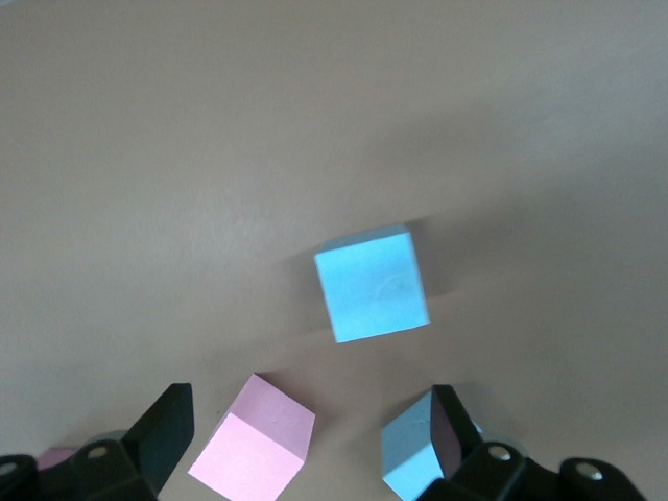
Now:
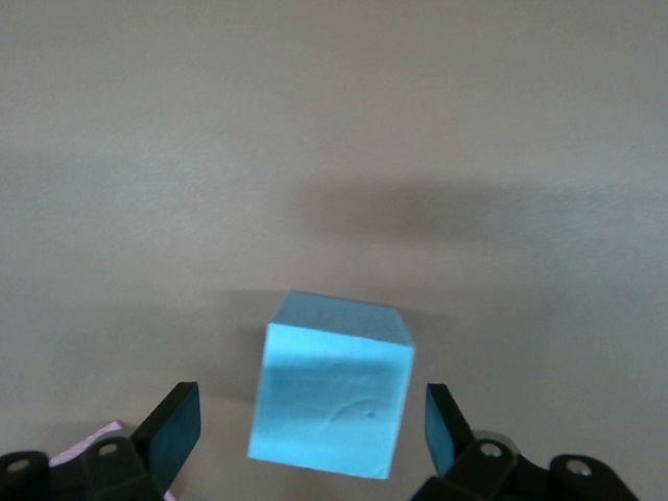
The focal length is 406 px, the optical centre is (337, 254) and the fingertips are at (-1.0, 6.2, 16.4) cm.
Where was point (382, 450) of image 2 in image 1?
[417, 305]
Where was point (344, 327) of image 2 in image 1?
[363, 240]
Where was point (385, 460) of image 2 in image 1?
[422, 311]
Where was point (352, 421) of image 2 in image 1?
[390, 295]
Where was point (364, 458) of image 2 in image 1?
[408, 315]
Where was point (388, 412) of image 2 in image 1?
[411, 280]
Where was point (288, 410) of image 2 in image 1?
[349, 304]
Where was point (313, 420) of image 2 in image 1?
[366, 304]
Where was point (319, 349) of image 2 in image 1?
[351, 257]
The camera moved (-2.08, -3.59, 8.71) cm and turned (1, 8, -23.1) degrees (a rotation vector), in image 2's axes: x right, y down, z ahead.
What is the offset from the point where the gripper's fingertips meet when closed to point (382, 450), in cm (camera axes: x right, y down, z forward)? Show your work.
Match in image 1: (417, 305)
Lens distortion: small
With the camera's turn undone = (417, 305) rotated by (-1, -8, 23.1) degrees = (334, 327)
Parallax in y = 327 - 450 = -123 px
Pixels from centre = 327 - 254 = 73 px
Depth = (focal length · move down - pixels from centre · move ahead) / parallax = (406 · (-3.59) - 73 · 8.71) / (-123) = (-1457.54 - 635.83) / (-123) = -2093.37 / (-123) = 17.0 cm
Right of the camera = (x - centre x) · depth / focal length = (382 - 337) · 17.0 / 406 = 1.9 cm
Down from the camera = (y - centre y) · depth / focal length = (450 - 254) · 17.0 / 406 = 8.2 cm
From the fingertips = (right, down, depth) - fingertips = (1.9, 8.2, 17.0) - (-1.0, 6.2, 16.4) = (2.9, 2.0, 0.6) cm
Between the fingers? no
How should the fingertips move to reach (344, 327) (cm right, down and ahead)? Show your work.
Match in image 1: (363, 240)
Lens distortion: small
With the camera's turn undone = (363, 240) rotated by (-1, -8, 23.1) degrees = (310, 247)
Parallax in y = 247 - 327 = -80 px
Pixels from centre = 247 - 254 = -7 px
Depth = (focal length · move down - pixels from centre · move ahead) / parallax = (406 · (-3.59) - (-7) · 8.71) / (-80) = (-1457.54 - (-60.97)) / (-80) = -1396.57 / (-80) = 17.5 cm
Right of the camera = (x - centre x) · depth / focal length = (344 - 337) · 17.5 / 406 = 0.3 cm
Down from the camera = (y - centre y) · depth / focal length = (327 - 254) · 17.5 / 406 = 3.1 cm
From the fingertips = (right, down, depth) - fingertips = (0.3, 3.1, 17.5) - (-1.0, 6.2, 16.4) = (1.3, -3.1, 1.1) cm
Between the fingers? no
